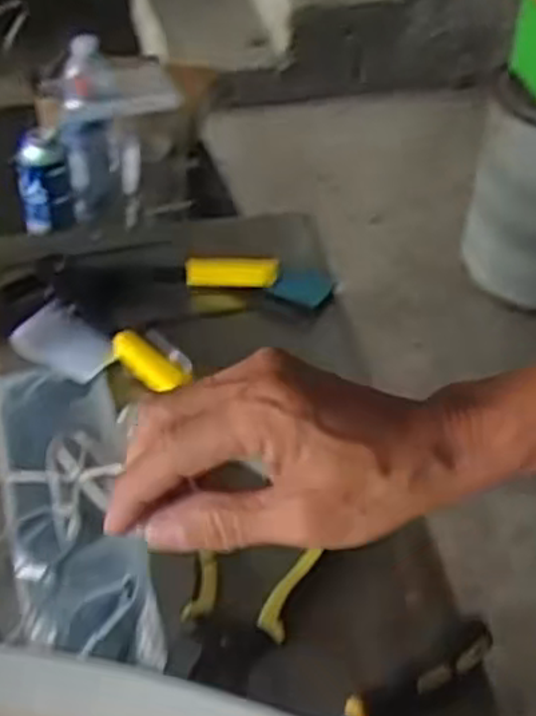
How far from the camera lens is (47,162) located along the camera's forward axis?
111.1 cm

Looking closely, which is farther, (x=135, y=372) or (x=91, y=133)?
(x=91, y=133)

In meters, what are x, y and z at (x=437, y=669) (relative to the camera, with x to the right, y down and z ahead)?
(0.107, 0.196, 0.559)

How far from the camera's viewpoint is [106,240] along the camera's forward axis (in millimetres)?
962

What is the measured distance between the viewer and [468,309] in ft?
7.143

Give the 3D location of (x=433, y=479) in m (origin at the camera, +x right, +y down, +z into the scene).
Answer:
(0.064, 0.048, 0.350)

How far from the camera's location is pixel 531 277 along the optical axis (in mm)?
2138

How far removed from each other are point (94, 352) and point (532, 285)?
154.9 centimetres

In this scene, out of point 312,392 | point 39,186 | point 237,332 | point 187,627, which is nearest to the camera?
point 312,392

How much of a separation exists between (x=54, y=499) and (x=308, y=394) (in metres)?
0.388

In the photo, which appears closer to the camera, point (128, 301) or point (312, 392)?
point (312, 392)

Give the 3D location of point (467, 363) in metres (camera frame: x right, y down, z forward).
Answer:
(0.481, 0.014, 2.200)

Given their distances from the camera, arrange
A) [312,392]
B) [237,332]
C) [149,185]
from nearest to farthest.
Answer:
[312,392] → [237,332] → [149,185]

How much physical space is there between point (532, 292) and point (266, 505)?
6.242 feet

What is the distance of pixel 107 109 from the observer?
1.125 metres

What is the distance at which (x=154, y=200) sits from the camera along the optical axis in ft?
4.254

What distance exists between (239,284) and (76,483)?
0.955ft

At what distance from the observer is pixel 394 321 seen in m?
2.155

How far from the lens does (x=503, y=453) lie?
357mm

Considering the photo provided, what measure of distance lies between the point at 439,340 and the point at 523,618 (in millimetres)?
793

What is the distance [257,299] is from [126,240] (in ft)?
0.585

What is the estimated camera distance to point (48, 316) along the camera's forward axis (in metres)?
0.820

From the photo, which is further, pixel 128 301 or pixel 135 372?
pixel 128 301
